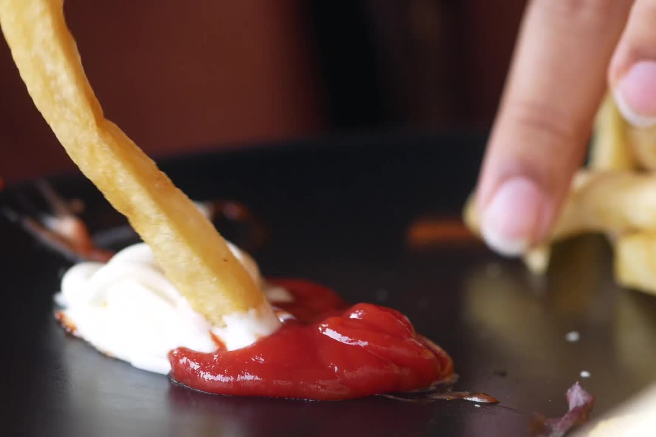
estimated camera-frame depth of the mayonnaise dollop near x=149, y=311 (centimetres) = 19.3
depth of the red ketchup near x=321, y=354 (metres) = 0.188
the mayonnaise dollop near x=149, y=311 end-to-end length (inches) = 1.4
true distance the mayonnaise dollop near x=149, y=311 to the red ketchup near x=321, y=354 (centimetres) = 2.8
